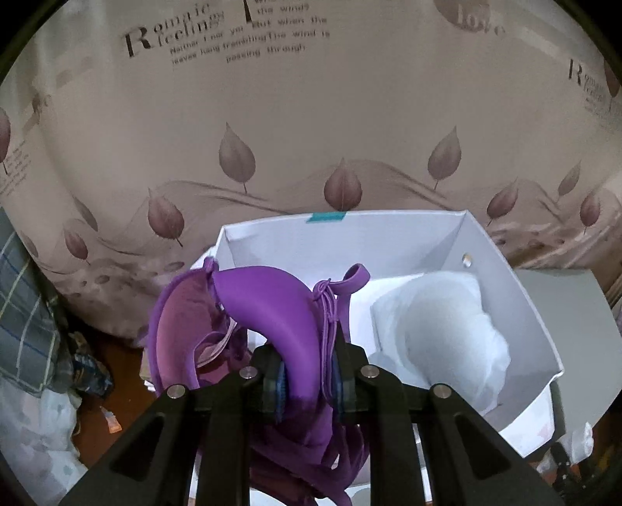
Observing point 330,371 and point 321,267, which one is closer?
point 330,371

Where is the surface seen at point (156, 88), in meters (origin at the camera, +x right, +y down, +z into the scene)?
(-0.190, -0.217, 0.189)

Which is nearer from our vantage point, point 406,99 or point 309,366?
point 309,366

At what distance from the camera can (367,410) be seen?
6.6 centimetres

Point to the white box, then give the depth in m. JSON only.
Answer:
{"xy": [505, 280], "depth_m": 0.192}

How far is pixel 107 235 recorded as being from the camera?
316 mm

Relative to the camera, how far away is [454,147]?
26.3 centimetres

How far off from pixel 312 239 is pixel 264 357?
183 mm

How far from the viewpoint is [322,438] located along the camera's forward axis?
0.287 ft

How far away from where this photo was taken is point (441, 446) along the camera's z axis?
0.150 ft

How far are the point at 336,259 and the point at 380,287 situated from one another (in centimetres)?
8.0

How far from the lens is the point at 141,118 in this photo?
0.213m

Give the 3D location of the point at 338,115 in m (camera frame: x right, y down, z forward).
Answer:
(0.034, -0.179, 0.249)

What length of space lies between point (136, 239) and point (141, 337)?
1.086 ft

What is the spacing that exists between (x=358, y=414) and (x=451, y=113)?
332 millimetres

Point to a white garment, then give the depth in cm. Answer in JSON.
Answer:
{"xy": [446, 331], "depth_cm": 18.4}

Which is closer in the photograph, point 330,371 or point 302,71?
point 330,371

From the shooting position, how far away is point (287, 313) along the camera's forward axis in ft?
0.326

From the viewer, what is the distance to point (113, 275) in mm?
411
